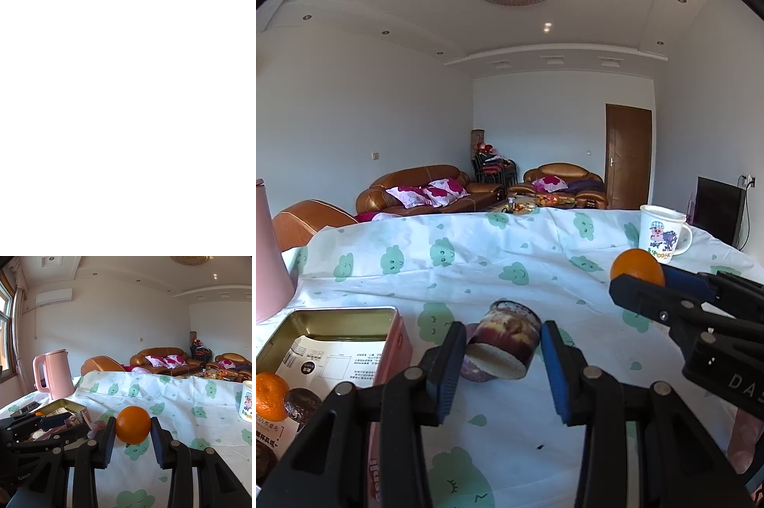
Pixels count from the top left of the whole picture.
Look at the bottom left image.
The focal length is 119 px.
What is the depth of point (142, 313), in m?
2.715
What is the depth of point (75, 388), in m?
0.552
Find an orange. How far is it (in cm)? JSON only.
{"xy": [133, 428], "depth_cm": 10.1}
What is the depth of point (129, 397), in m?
0.417
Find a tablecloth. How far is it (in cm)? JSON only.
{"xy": [198, 430], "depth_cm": 22.2}
